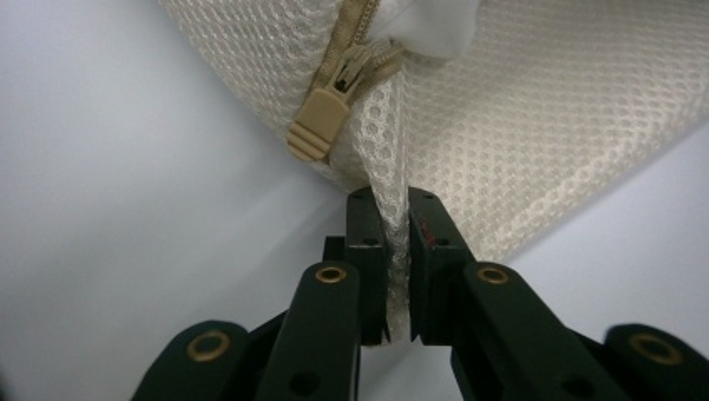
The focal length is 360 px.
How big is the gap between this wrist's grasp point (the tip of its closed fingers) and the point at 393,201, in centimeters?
2.8

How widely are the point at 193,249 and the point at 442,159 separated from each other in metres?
0.082

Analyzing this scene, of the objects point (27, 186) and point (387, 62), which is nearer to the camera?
point (387, 62)

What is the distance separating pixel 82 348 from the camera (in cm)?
10.5

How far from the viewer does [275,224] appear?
11.6 centimetres

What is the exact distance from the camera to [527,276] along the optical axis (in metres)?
0.114

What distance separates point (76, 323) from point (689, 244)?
19.8 cm

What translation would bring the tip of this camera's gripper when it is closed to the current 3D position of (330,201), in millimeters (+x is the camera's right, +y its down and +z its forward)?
(-18, -6, 6)

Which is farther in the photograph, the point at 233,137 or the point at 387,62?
the point at 233,137

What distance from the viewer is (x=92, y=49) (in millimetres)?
126

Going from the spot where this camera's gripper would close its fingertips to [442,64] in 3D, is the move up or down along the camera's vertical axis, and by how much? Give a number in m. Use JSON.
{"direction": "up", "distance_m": 0.050}

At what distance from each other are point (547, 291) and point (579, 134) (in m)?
0.050

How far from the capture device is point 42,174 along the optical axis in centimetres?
11.6

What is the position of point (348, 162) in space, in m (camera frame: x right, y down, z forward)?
(-0.001, -0.009, 0.091)

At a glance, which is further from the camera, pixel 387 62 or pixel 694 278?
pixel 694 278

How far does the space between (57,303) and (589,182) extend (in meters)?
0.163

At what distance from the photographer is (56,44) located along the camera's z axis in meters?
0.125

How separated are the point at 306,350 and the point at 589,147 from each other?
0.339 feet

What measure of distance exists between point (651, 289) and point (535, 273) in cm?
3.9

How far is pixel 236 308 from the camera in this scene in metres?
0.109

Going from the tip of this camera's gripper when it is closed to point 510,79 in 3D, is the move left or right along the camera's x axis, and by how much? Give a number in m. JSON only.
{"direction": "right", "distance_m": 0.041}

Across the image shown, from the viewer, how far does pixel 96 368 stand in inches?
4.10

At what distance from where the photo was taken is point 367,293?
7.3 centimetres

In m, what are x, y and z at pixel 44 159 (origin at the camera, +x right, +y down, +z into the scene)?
(-0.100, -0.013, 0.117)

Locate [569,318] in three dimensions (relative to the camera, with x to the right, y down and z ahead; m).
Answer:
(0.068, 0.037, 0.113)
